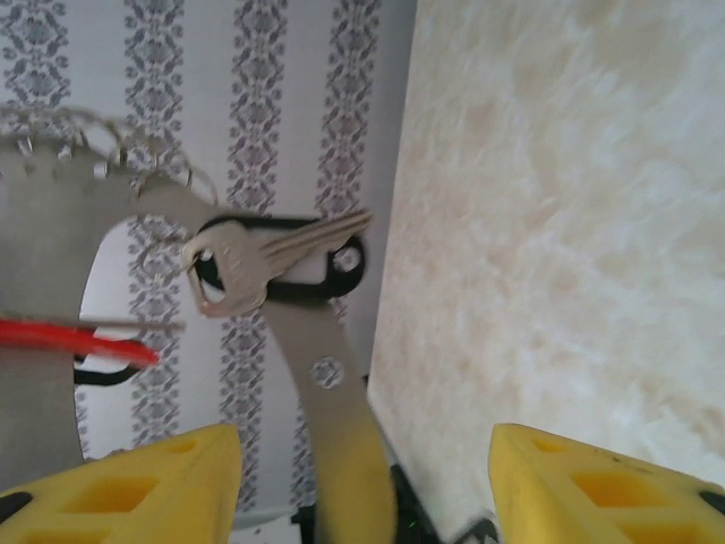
From where the picture was taken, the point at x=510, y=418 is about 14.6 inches away.
Seen from the camera, the point at x=48, y=320 lies at a depth of 6.8 inches.
As for the point at x=24, y=58 and the point at x=474, y=363, the farther away is the point at x=24, y=58.
Checking the point at x=630, y=451 against the point at x=318, y=203, the one with less depth is the point at x=630, y=451.
The point at x=630, y=451 and the point at x=48, y=320 are 12.1 inches apart.
Seen from the camera, the point at x=205, y=341 lies at a depth of 27.9 inches.
Measured in 3D, the distance from the point at x=24, y=58 to the point at x=474, y=363 is 25.5 inches.
